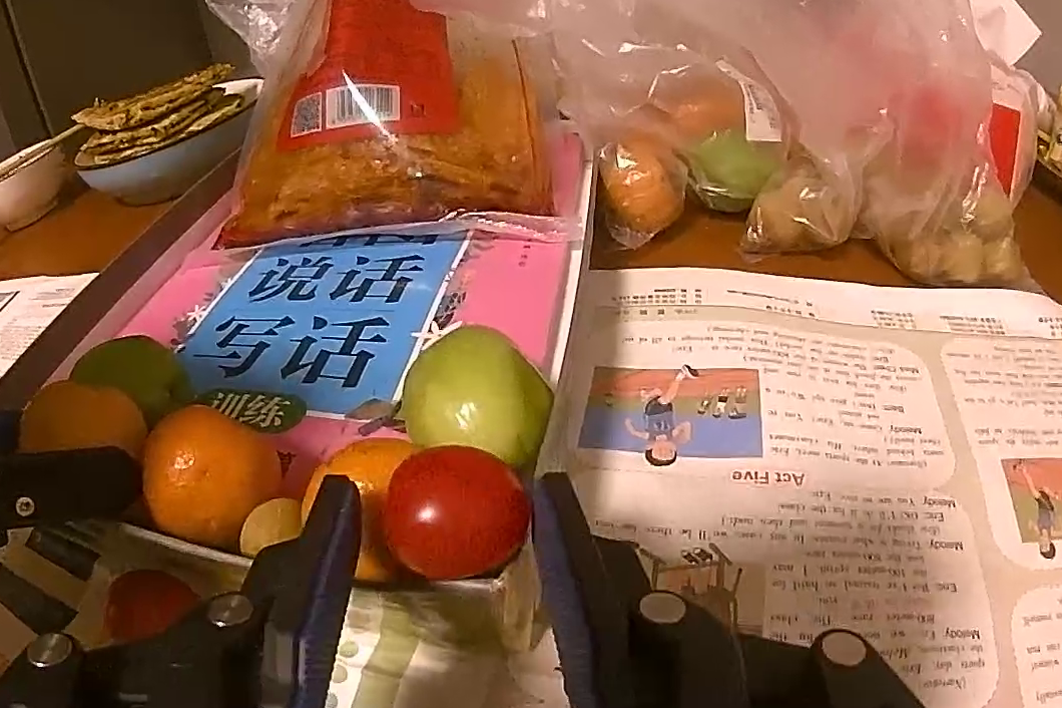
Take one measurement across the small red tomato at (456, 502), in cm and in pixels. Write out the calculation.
True size ≈ 2.6 cm
Opposite edges: (456, 445), (456, 578)
Size in pixels = 578 − 445 = 133 px
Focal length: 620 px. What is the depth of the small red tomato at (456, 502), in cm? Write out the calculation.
Depth = focal length × true size / size in pixels = 620 × 2.6 / 133 = 12.1 cm
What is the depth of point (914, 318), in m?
0.207
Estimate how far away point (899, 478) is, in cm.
15.5
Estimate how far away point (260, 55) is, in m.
0.447
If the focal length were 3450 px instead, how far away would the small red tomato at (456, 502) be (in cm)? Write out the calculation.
Depth = focal length × true size / size in pixels = 3450 × 2.6 / 133 = 67.4 cm
